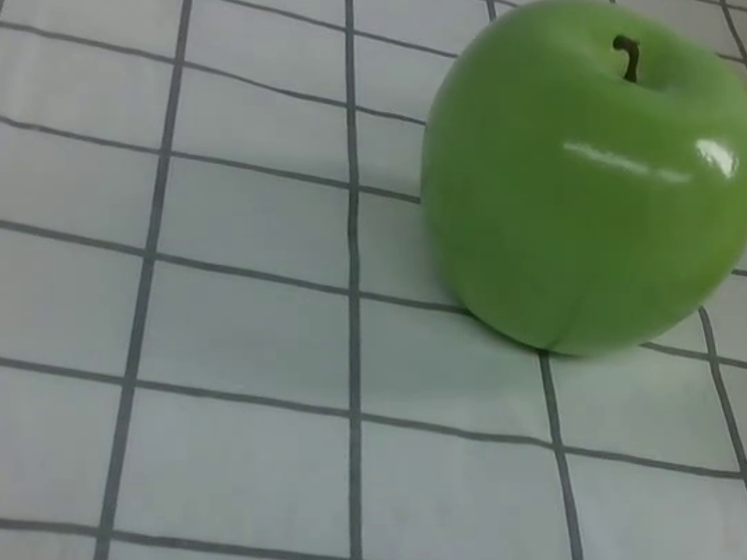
With sorted(objs, key=lambda o: -o.x), would the green apple appear after or before a detection at the image's centre column?
[A] before
[B] after
[A] before
If you counted objects on each side of the photo's vertical midline, which side's count, right or left, would leave out the green apple?
[A] right
[B] left
[B] left
